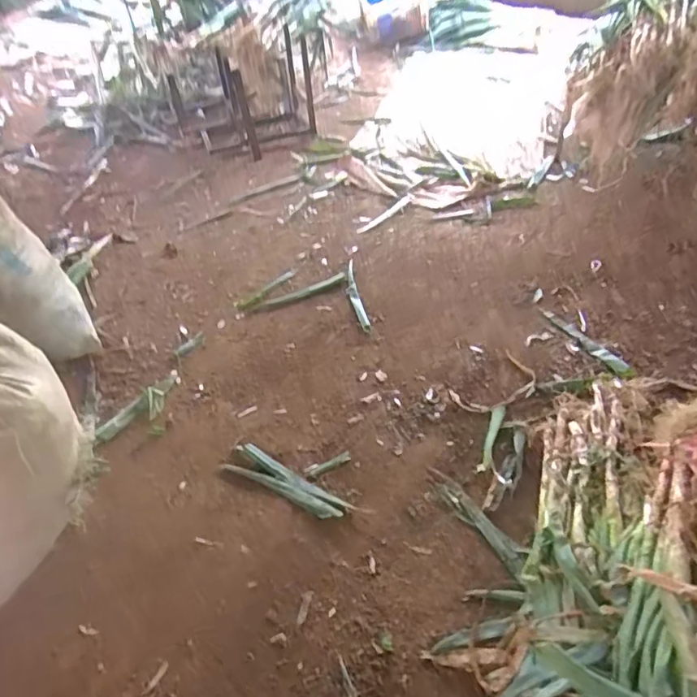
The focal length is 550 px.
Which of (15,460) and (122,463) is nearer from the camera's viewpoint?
(15,460)

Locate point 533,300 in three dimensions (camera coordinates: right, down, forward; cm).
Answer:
(62.8, -16.4, 185.4)

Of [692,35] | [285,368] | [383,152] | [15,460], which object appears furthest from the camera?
[383,152]

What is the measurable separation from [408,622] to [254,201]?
181.8cm

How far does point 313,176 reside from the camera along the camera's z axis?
2.487 meters

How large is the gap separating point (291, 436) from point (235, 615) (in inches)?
18.43

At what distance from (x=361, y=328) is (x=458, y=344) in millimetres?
317

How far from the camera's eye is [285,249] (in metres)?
2.123

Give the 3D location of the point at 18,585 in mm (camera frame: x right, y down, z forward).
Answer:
(-716, 514, 1184)

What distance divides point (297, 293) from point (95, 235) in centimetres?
86.6

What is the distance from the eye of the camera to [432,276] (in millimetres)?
1956

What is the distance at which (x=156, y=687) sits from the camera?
1088 millimetres

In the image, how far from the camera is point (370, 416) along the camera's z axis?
1.537 metres

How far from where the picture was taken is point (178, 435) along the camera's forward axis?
151.4cm

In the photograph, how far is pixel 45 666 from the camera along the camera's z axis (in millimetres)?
1091

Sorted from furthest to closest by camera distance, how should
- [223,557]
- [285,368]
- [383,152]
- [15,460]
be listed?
[383,152] → [285,368] → [223,557] → [15,460]

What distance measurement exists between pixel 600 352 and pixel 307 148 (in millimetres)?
1714

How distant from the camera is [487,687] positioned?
1060mm

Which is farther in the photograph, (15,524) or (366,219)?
(366,219)

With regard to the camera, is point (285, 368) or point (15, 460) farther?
point (285, 368)

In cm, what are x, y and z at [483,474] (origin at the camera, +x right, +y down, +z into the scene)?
(34.4, 32.1, 138.9)

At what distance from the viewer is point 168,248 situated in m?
2.148

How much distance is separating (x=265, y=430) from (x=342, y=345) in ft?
1.266
